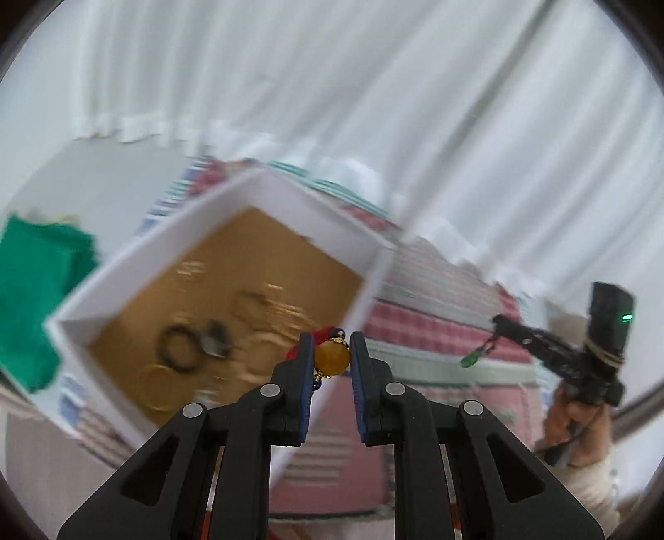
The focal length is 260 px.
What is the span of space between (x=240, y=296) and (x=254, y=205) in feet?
0.73

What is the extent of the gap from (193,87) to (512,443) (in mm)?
717

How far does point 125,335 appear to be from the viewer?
276 mm

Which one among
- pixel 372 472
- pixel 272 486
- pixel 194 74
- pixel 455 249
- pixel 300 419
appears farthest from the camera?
pixel 455 249

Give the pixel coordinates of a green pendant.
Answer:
[471,359]

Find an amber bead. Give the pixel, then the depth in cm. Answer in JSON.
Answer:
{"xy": [331, 360], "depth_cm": 10.5}

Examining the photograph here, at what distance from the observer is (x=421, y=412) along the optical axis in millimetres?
62

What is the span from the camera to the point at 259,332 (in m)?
0.37

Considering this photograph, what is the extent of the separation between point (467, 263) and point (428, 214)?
280 mm

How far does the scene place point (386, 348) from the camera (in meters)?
0.45

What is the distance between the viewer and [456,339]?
20.86 inches

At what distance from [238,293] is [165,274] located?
0.13 meters

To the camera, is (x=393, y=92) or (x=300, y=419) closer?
(x=300, y=419)

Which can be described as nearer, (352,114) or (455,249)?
(352,114)

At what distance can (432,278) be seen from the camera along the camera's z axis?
619 millimetres

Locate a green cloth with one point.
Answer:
(37, 291)

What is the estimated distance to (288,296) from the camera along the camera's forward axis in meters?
0.43

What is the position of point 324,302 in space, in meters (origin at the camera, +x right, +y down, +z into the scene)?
(-0.009, 0.048, 0.452)

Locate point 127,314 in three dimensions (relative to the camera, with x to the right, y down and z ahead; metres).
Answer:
(-0.305, 0.059, 0.294)

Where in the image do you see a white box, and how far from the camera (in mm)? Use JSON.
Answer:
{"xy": [125, 258], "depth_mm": 253}

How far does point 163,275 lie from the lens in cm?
35.4
